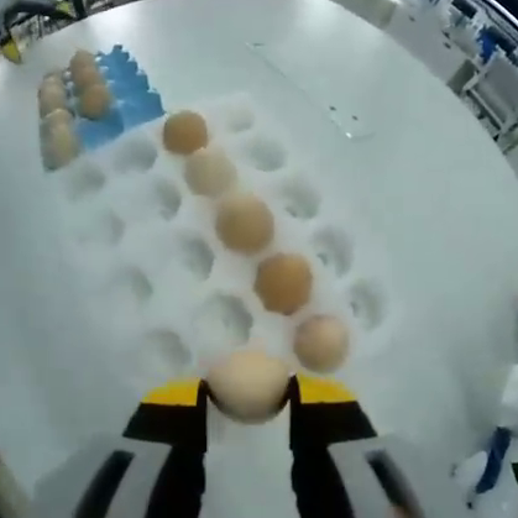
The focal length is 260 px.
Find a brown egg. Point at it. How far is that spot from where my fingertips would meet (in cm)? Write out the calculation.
Where the fingertips would meet: pixel (270, 362), depth ~ 12.8 cm
Brown egg: pixel (283, 284), depth ~ 17.0 cm
Forward = object depth - fingertip depth = 17.0 - 12.8 = 4.2 cm
Right of the fingertips ~ 1.2 cm
Down from the fingertips ~ -3.7 cm
Straight-line distance = sqrt(forward**2 + right**2 + down**2) = sqrt(4.2**2 + 1.2**2 + (-3.7)**2) = 5.7 cm
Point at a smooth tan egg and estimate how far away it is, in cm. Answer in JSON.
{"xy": [322, 335], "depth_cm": 16.1}
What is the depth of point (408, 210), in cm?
26.6
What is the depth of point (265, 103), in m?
0.28
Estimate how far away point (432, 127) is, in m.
0.35
